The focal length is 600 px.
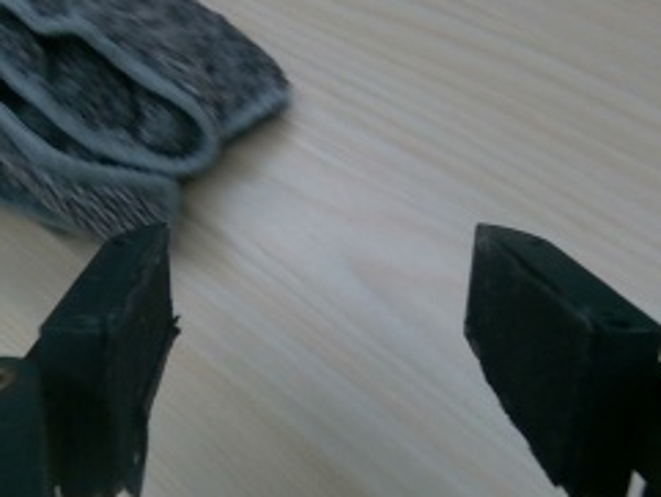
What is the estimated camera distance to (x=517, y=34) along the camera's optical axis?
0.821 feet

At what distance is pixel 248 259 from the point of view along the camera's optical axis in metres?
0.19

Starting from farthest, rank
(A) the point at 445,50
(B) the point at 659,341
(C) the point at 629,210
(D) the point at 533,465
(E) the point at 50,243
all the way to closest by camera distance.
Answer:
(A) the point at 445,50, (C) the point at 629,210, (E) the point at 50,243, (D) the point at 533,465, (B) the point at 659,341

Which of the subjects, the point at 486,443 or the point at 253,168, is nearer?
the point at 486,443

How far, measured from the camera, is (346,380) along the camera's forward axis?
0.572 feet

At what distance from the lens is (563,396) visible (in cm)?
7.9

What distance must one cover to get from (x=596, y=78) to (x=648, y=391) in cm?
19.4

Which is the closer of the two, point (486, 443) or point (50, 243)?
point (486, 443)

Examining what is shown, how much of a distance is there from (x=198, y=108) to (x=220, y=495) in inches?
4.46

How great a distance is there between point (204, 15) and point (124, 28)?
0.133 feet

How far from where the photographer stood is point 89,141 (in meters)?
0.18

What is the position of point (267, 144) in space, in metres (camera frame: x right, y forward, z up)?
(-0.023, 0.214, 0.038)

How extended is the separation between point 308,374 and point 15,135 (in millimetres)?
111

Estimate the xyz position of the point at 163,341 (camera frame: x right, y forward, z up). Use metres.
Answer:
(-0.027, 0.093, -0.015)

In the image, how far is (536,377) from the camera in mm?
86

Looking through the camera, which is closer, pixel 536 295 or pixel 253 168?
pixel 536 295

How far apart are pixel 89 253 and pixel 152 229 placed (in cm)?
10.1

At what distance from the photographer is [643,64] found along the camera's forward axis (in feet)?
0.80

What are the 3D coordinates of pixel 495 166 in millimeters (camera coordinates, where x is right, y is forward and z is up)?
(57, 216, 29)

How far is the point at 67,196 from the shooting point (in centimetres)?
17.3

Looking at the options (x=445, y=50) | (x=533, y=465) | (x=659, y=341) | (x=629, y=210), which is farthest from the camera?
(x=445, y=50)

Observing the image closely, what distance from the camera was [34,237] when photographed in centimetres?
19.0

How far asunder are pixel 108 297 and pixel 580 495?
0.07 m
